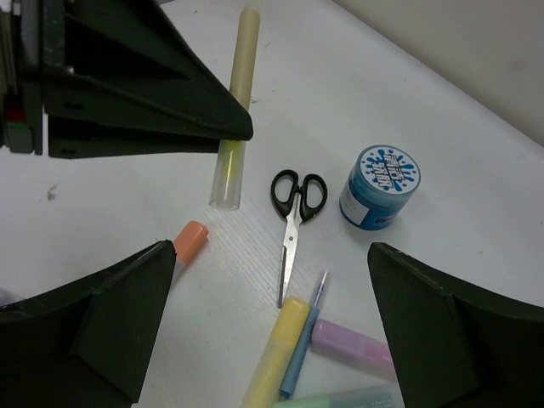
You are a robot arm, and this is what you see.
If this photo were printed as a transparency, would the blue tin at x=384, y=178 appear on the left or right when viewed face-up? right
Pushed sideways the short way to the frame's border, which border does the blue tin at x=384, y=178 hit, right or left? right
